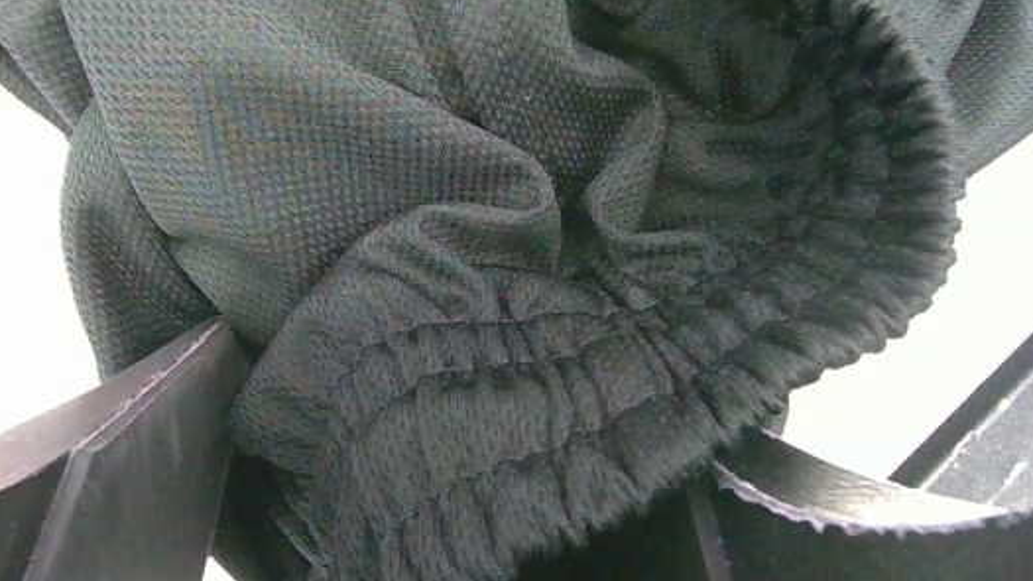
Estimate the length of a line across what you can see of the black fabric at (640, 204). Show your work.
True size: about 12.3 cm
Edge pixels: (63, 204), (953, 204)
Size in the image = 953 - 63 = 890 px
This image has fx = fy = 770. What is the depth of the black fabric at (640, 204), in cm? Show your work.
Distance = focal length * true size / size in the image = 770 * 12.3 / 890 = 10.6 cm
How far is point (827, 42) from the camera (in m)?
0.100
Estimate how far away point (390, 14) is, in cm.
11.2
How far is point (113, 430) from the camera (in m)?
0.089
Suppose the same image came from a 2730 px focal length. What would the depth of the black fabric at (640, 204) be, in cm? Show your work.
Distance = focal length * true size / size in the image = 2730 * 12.3 / 890 = 37.7 cm
